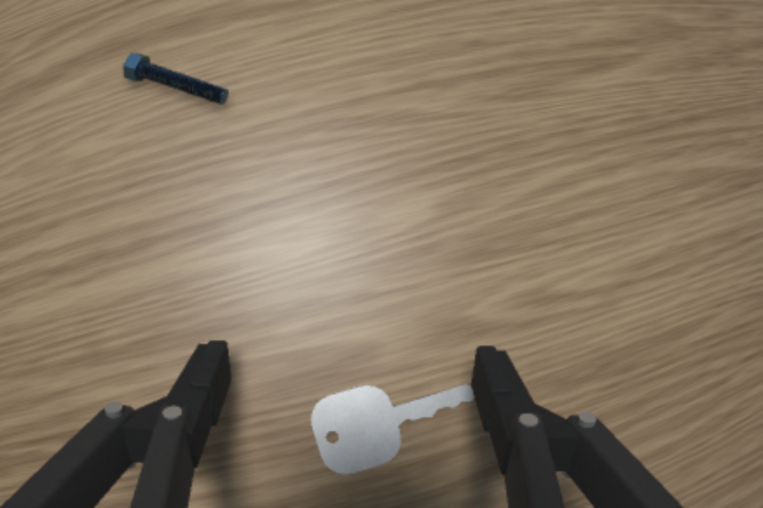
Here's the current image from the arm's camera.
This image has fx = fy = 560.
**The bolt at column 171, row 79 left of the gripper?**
Yes

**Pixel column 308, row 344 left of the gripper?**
Yes

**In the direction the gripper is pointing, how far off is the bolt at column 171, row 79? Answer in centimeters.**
Depth-wise, along the approach, the bolt at column 171, row 79 lies in front of the fingers by 5cm.

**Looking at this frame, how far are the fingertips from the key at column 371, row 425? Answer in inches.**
Distance from the claw tips to the key at column 371, row 425 is estimated at 1in.

